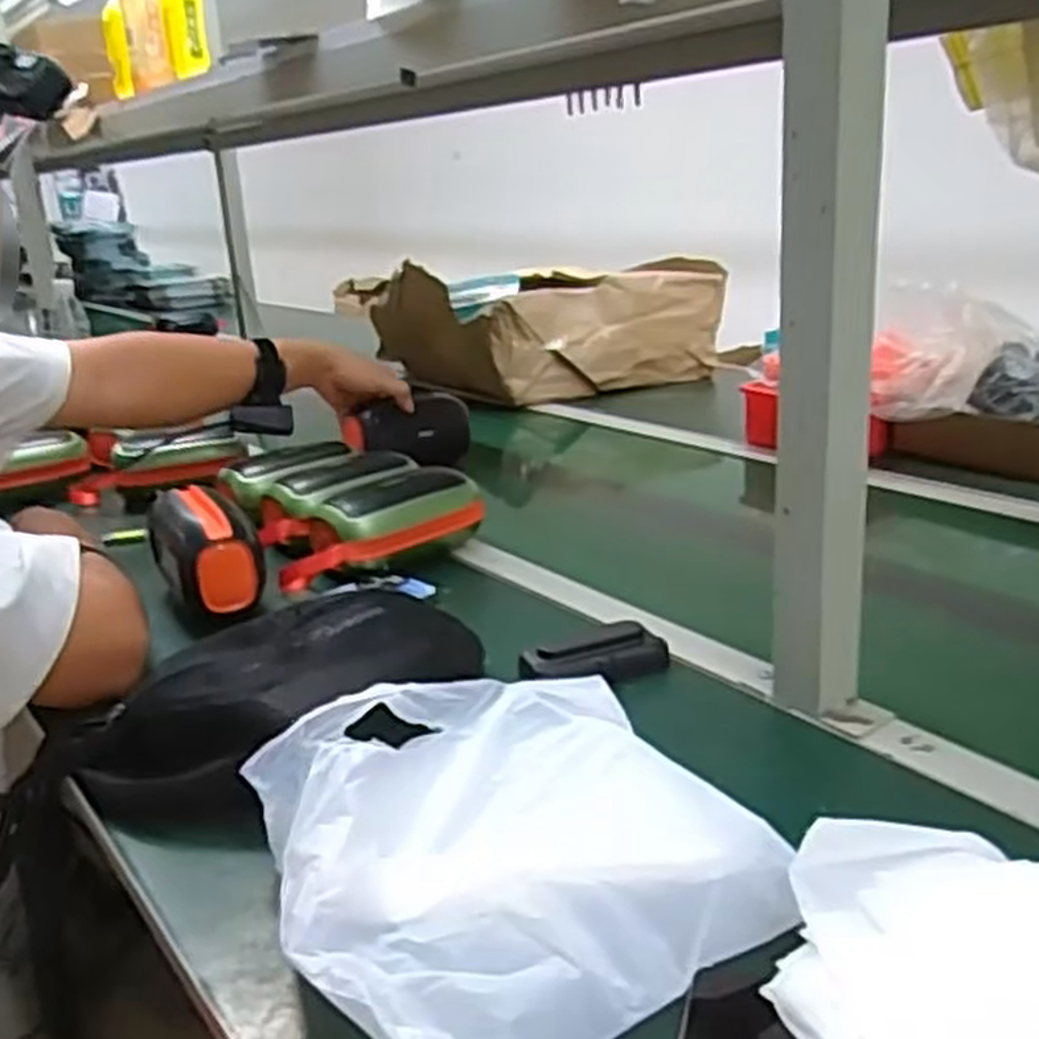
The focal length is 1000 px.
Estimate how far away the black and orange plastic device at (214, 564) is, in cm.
88.5
